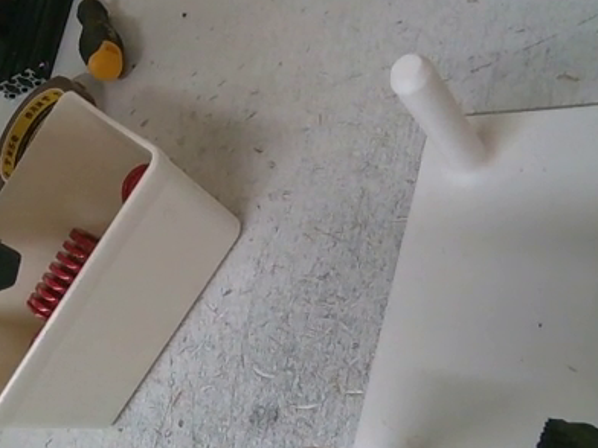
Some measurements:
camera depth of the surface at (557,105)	238 mm.
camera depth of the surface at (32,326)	329 mm.
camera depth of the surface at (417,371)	211 mm.
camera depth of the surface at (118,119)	408 mm.
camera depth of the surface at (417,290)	231 mm.
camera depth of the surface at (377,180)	269 mm.
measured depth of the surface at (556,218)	219 mm.
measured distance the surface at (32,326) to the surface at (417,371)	228 mm.
